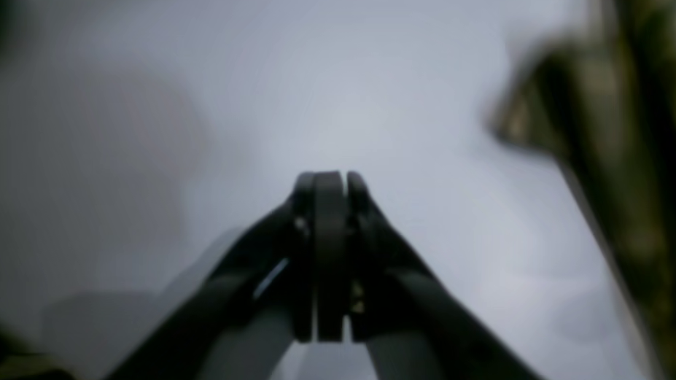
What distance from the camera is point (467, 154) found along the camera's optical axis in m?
0.190

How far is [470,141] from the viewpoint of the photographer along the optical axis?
19.2 centimetres

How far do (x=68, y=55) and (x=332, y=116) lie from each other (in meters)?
0.152

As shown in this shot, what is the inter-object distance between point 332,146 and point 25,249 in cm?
15.7

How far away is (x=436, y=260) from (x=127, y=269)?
14.2 centimetres

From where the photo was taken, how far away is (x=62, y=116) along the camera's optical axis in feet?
0.680

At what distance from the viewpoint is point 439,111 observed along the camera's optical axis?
197mm

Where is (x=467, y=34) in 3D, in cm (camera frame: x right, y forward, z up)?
(6.6, 21.0, 7.8)

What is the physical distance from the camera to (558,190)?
7.21 inches

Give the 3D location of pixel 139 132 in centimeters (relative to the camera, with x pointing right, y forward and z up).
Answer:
(-10.1, 20.2, 2.9)

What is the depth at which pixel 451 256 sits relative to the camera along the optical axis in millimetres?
175

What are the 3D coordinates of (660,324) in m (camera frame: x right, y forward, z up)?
(0.135, 0.164, -0.057)

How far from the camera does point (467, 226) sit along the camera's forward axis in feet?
0.589

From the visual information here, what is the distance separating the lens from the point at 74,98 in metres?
0.210

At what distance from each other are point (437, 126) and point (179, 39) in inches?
5.71

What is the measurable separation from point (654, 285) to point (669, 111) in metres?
0.080

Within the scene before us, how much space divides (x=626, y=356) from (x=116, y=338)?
21.9 cm

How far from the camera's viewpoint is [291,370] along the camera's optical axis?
0.164 metres
